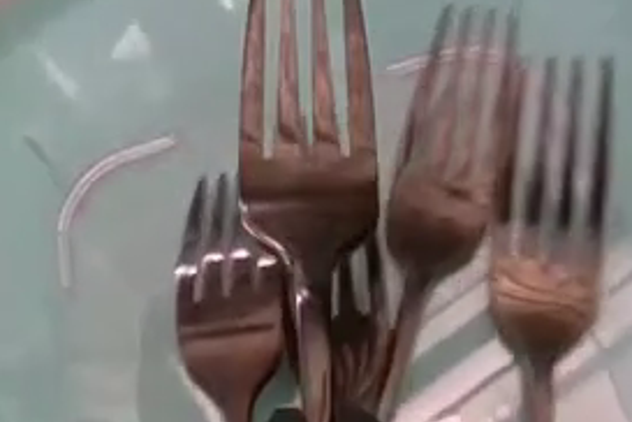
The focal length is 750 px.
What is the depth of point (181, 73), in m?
0.237
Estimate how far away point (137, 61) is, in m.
0.244
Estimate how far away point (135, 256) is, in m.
0.213
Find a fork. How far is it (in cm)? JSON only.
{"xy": [545, 246], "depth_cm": 18.5}
